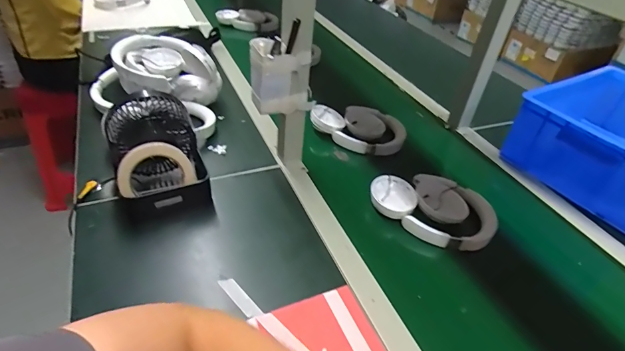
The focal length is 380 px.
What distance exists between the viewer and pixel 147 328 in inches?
11.99

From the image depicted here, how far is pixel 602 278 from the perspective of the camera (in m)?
0.76

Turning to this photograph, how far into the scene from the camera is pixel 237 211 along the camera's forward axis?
61.9cm

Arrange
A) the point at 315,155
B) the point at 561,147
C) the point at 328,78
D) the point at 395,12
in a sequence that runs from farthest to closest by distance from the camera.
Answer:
the point at 395,12 → the point at 328,78 → the point at 315,155 → the point at 561,147

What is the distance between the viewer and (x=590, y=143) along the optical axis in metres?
0.67

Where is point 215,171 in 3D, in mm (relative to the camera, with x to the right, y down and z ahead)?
(-174, -7, 687)

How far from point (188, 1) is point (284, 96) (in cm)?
111.6

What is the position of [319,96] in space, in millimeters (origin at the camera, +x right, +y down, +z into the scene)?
(21, -242, 1166)

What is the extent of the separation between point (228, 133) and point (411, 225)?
16.27 inches

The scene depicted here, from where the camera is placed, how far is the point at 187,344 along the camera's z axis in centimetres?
31.8

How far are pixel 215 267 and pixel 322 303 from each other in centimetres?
16.9

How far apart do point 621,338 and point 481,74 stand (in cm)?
57.6

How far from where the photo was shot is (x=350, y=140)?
79.3cm

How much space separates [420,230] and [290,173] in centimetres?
25.3

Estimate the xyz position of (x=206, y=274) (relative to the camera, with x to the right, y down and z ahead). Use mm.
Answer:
(-153, 142, 551)

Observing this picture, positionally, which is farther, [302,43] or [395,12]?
[395,12]

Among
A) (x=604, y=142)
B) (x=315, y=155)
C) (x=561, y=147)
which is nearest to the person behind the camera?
(x=604, y=142)

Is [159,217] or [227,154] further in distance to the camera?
[227,154]

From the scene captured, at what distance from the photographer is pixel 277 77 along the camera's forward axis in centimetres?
60.2

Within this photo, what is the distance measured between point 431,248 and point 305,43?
1.294 ft

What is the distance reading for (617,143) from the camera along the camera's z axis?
2.178 feet

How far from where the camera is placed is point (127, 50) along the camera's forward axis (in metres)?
0.80
